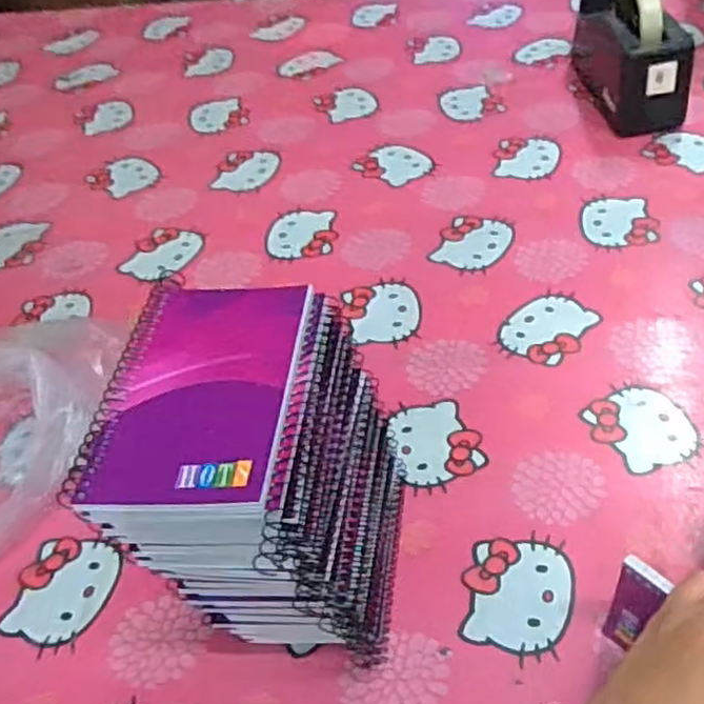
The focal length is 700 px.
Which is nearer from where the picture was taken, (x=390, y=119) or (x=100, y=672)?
(x=100, y=672)

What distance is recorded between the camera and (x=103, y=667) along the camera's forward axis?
0.470 meters

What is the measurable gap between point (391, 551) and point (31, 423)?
33.3cm

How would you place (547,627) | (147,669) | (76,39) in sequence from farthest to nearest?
(76,39) > (147,669) > (547,627)

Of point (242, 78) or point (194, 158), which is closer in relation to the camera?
point (194, 158)

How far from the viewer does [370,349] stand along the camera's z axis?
24.25 inches

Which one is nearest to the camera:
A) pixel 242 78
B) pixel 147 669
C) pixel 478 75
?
pixel 147 669

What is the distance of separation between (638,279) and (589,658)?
356mm

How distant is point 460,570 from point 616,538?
0.360 feet

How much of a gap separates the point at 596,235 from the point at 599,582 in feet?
1.202

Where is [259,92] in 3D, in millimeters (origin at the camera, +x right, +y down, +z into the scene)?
(-108, -330, 1009)

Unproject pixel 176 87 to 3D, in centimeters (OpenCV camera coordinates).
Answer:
(-22.0, -34.2, 105.7)

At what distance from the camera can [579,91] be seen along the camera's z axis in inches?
33.79

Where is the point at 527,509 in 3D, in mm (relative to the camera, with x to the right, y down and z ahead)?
(127, 114, 481)

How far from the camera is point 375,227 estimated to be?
0.749 metres

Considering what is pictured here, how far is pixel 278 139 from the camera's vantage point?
0.907 m

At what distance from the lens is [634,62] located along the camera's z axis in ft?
2.422

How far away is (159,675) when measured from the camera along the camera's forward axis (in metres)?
0.459

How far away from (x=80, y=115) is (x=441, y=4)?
522 millimetres

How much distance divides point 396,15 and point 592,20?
0.335 metres

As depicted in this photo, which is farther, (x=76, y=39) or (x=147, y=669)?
(x=76, y=39)

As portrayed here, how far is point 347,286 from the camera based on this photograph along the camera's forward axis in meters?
0.690

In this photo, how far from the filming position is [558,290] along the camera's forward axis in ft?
2.065
